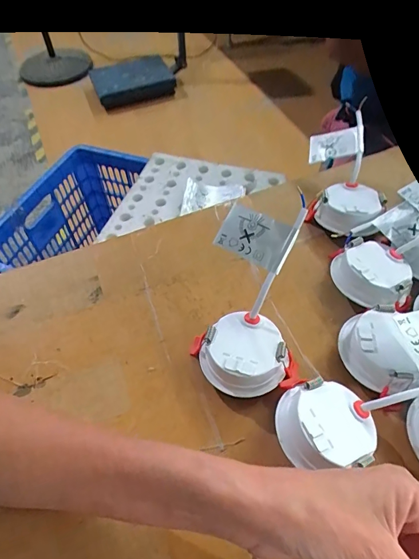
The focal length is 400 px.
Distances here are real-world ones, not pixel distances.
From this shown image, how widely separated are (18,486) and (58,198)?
103.2cm

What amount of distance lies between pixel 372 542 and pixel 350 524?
0.012m

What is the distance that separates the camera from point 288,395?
293mm

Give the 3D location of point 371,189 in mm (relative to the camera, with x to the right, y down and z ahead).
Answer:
(169, -94, 413)

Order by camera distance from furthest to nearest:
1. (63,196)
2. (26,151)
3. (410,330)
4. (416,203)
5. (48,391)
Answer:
(26,151)
(63,196)
(416,203)
(48,391)
(410,330)

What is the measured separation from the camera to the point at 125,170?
1146 mm

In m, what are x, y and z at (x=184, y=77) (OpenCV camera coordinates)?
(-0.130, -1.053, 2.057)

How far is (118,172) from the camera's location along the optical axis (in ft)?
3.838

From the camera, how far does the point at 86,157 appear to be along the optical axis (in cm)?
108.6

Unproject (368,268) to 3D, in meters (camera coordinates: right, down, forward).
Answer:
(0.140, -0.009, 0.347)

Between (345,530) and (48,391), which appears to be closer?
(345,530)

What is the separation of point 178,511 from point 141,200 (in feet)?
2.728

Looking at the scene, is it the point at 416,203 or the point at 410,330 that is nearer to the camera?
the point at 410,330

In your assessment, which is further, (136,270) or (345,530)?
(136,270)

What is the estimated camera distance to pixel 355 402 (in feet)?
0.925

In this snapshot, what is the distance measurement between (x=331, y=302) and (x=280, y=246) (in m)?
0.091

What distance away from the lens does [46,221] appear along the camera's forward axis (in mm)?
1115

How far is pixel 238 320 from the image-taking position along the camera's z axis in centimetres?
32.8

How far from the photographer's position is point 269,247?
31.3 cm

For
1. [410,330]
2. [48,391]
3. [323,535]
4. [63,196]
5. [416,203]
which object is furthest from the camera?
[63,196]

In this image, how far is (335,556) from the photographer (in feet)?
0.598

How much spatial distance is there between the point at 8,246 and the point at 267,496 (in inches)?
41.49

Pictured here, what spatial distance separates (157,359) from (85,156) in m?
0.889
